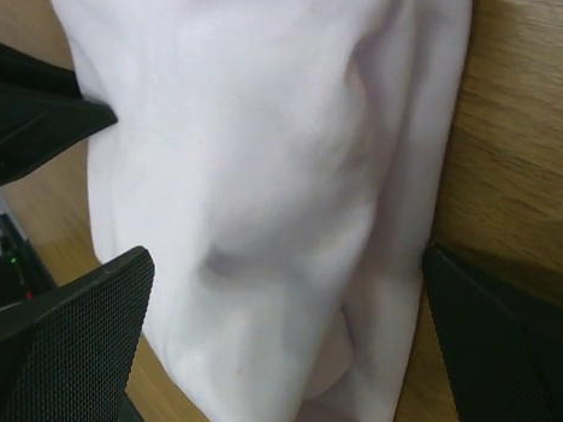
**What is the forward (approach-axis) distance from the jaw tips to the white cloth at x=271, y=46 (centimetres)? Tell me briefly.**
3.3 cm from the fingertips.

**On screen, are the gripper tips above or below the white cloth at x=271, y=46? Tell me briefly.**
The gripper tips appear below the white cloth at x=271, y=46 in the picture.

